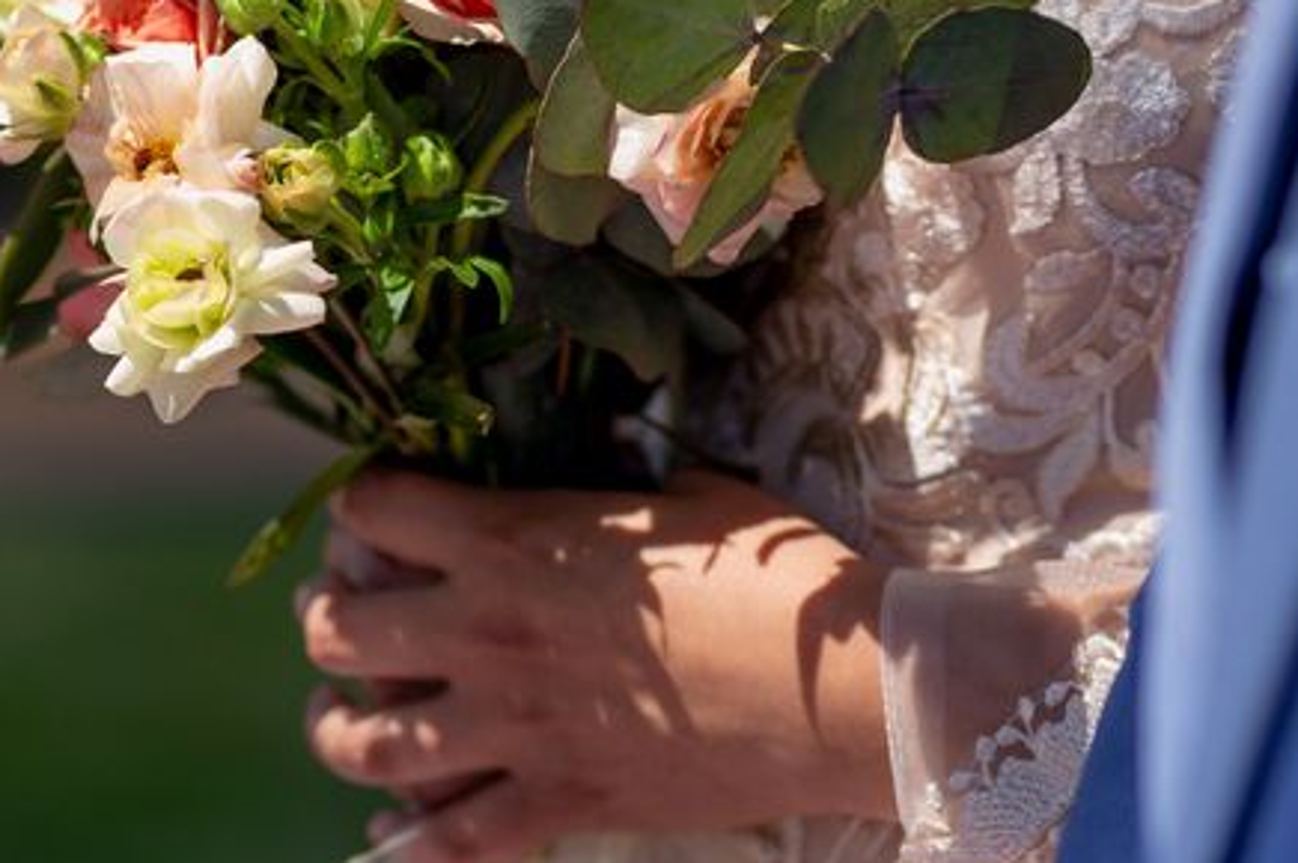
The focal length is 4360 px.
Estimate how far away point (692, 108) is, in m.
0.899
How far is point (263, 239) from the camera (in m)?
0.914
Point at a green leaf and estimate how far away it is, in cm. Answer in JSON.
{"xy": [751, 159], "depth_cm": 89.6}
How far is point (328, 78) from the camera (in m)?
0.936
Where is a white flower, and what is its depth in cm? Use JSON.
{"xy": [200, 296], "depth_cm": 90.8}
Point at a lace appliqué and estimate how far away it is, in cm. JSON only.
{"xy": [1013, 790], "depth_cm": 94.1}
